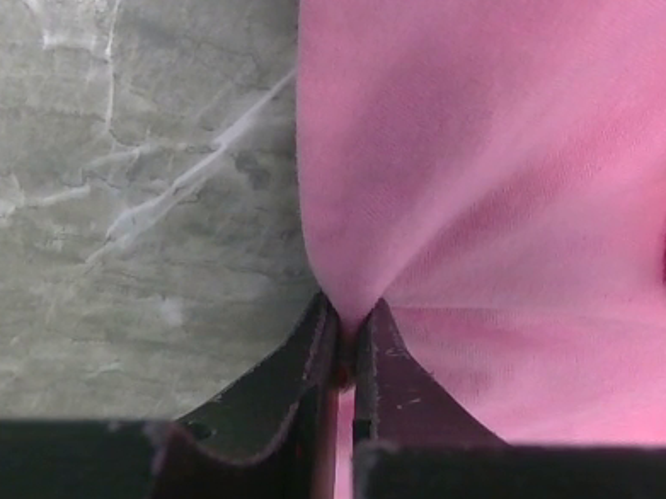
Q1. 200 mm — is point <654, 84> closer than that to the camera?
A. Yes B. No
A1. A.

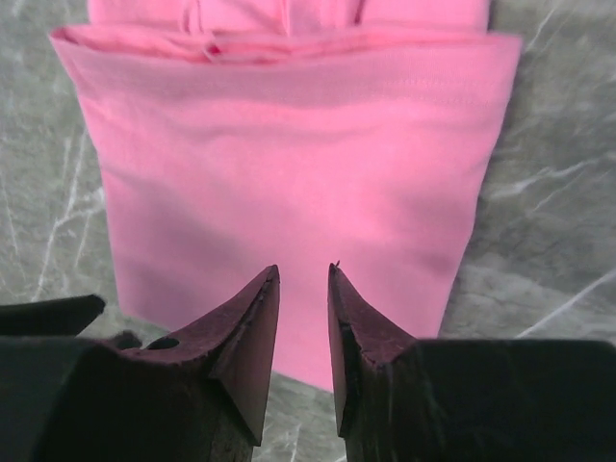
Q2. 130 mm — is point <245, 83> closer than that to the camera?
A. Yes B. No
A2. B.

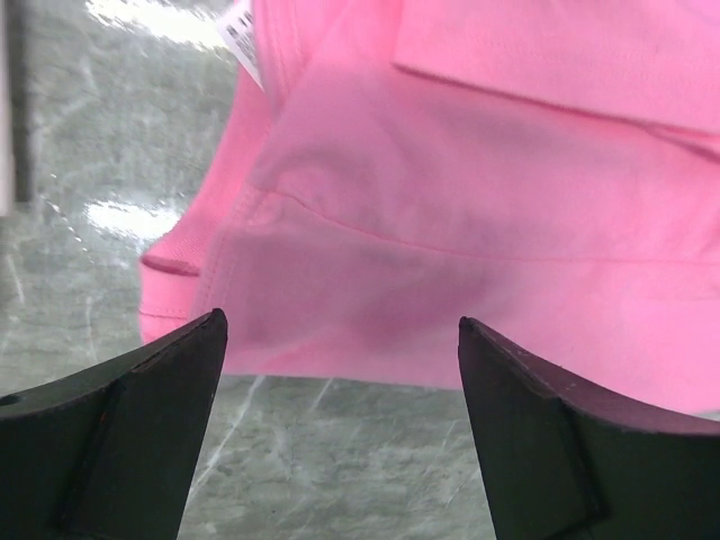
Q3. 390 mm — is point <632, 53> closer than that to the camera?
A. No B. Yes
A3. B.

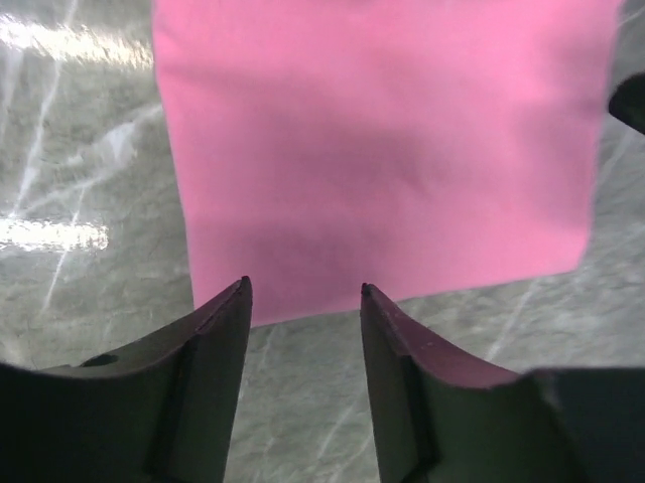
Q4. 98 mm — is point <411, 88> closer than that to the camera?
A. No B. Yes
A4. A.

